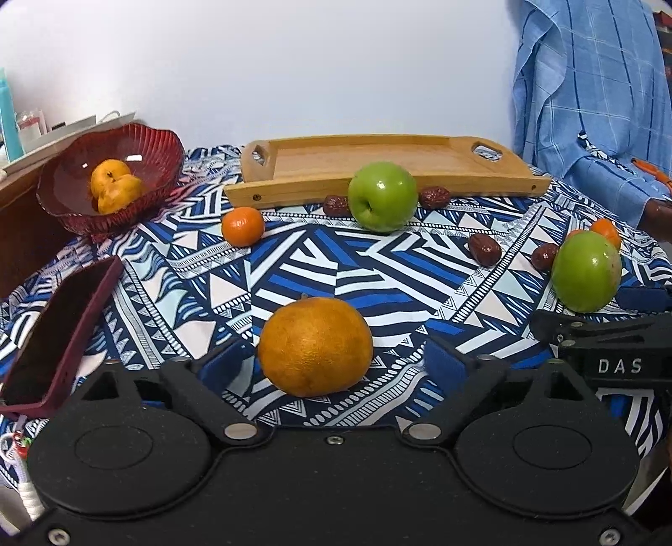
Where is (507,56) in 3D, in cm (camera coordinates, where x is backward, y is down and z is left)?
(-57.0, -52.8, -43.6)

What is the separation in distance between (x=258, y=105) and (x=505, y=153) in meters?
0.510

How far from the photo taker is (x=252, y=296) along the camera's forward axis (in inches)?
7.79

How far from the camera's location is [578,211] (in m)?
0.313

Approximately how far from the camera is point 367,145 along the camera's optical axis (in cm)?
49.7

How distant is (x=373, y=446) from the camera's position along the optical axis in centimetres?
5.7

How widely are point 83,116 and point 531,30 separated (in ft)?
3.645

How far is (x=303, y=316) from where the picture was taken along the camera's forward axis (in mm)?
122

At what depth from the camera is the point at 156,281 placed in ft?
0.694

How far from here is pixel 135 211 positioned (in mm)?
295

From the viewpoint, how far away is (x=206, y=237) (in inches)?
10.27

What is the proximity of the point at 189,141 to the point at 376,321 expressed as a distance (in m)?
0.661

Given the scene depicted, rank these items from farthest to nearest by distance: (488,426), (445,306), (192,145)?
(192,145), (445,306), (488,426)

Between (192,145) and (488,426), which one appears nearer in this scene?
(488,426)

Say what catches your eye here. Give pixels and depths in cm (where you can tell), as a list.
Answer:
- red glass bowl [160, 143]
- dark red phone case [63, 332]
- large orange [315, 347]: 11.5 cm
- patterned blue-and-white cloth [294, 269]: 21.9 cm
- empty wooden tray [378, 153]

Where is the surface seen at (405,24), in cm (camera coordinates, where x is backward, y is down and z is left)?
(-53.2, -53.5, -15.9)

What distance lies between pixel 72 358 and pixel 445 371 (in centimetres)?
20.3

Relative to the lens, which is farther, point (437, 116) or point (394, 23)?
point (437, 116)
